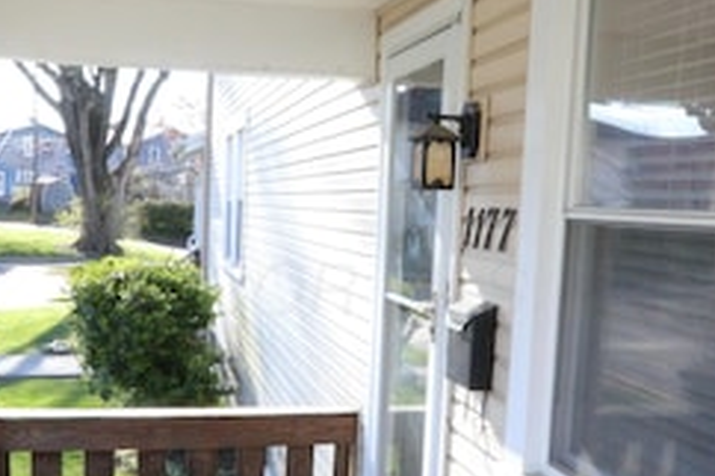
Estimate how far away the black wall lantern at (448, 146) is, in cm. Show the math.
Opposite edges: (448, 113), (448, 191)
Physical size: about 25.9 cm
Size in the image = 191 - 113 = 78 px
Focal length: about 830 px
Distance from the camera = focal length * physical size / size in the image = 830 * 25.9 / 78 = 275.6 cm
